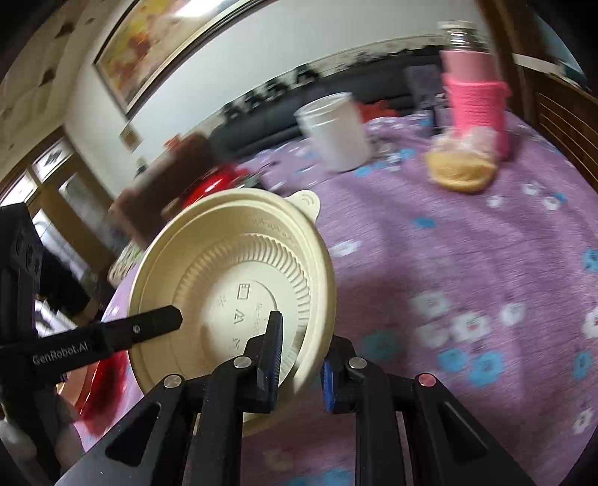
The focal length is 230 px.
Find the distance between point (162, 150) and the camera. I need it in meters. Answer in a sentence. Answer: The camera is separated from point (162, 150) by 1.825 meters.
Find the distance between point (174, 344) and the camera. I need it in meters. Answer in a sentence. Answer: The camera is separated from point (174, 344) by 0.141 meters.
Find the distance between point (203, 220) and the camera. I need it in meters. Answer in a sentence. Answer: The camera is separated from point (203, 220) by 0.156 meters.
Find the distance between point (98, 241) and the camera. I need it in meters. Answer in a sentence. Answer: The camera is separated from point (98, 241) by 2.237 meters.
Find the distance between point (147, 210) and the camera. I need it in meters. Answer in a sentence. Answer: The camera is separated from point (147, 210) by 1.201 meters.
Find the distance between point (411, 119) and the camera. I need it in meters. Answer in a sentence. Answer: The camera is separated from point (411, 119) by 0.363 meters.
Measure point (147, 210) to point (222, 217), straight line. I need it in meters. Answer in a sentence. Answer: The Euclidean distance from point (147, 210) to point (222, 217) measures 1.387 meters.
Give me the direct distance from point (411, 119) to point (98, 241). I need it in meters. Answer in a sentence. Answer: Going straight from point (411, 119) to point (98, 241) covers 3.438 meters.
